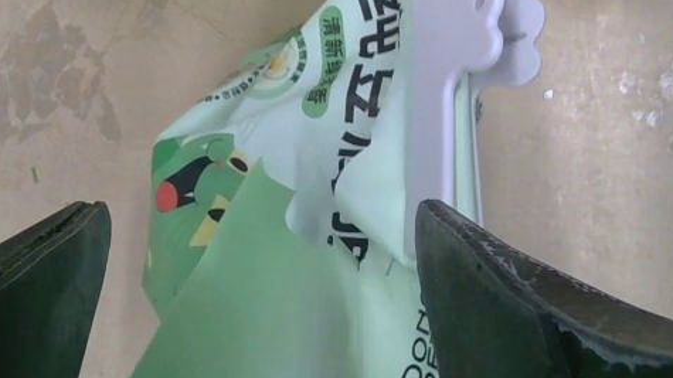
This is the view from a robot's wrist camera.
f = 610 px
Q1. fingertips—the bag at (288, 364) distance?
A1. Around 6.4 cm

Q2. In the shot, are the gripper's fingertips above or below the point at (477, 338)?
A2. Above

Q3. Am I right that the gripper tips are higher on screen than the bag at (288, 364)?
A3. Yes

